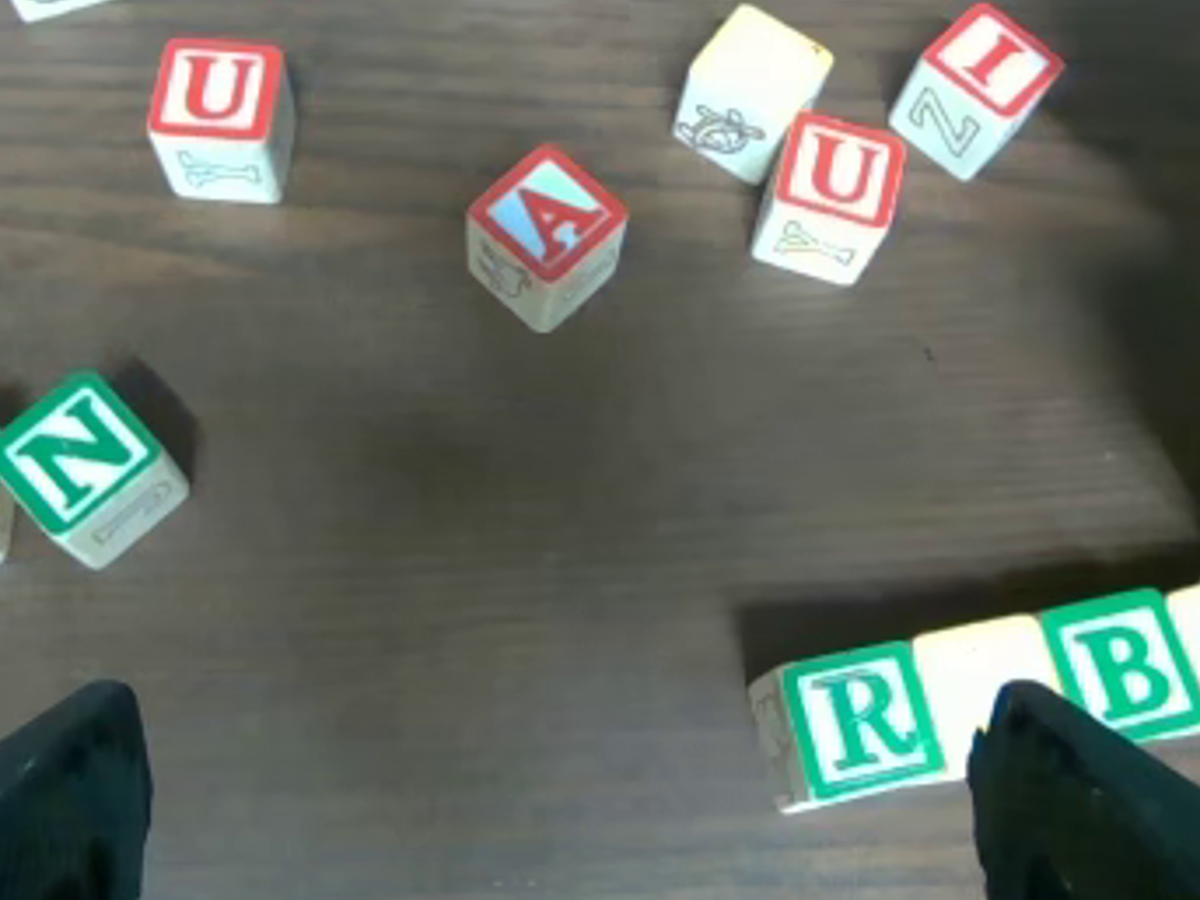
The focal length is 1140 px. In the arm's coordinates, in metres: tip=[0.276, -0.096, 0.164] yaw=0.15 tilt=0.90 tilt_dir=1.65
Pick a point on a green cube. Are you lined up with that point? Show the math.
Green cube: pixel (99, 485)
Spot straight below the gripper: (476, 837)
Offset right in the image ~ -0.084 m
Offset up in the image ~ 0.068 m
Image right, in the arm's axes = (cos(yaw), sin(yaw)) = (cos(0.15), sin(0.15)) = (0.989, 0.149)
Image up, in the arm's axes = (-sin(yaw), cos(yaw)) = (-0.149, 0.989)
Move = offset right * image right + offset up * image up = -0.084 * (0.989, 0.149) + 0.068 * (-0.149, 0.989) = (-0.093, 0.055) m
Target = tip + move = (0.276, -0.096) + (-0.093, 0.055) = (0.183, -0.041) m
Length of the move = sqrt((-0.093)**2 + 0.055**2) = 0.108 m
Lined up (within 0.02 m)? 0.108 >= 0.02, so no
